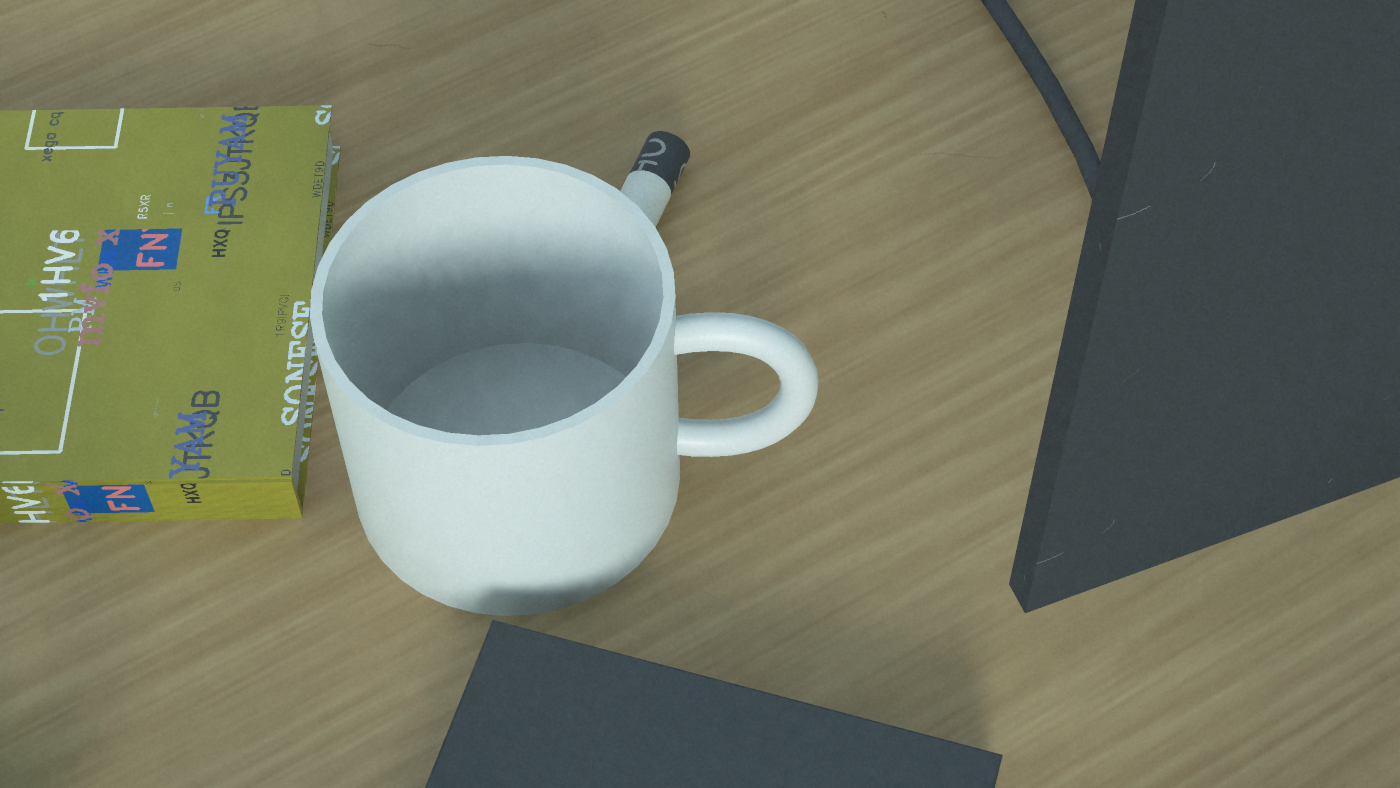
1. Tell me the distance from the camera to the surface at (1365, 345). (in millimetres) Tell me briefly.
Looks like 444 mm.
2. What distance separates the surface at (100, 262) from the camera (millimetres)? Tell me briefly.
Depth: 627 mm.
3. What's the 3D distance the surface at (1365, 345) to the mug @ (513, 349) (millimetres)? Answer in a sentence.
It's about 263 mm.
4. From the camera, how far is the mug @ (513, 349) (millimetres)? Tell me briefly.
Around 628 mm.
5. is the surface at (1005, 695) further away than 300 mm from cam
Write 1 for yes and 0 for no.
1
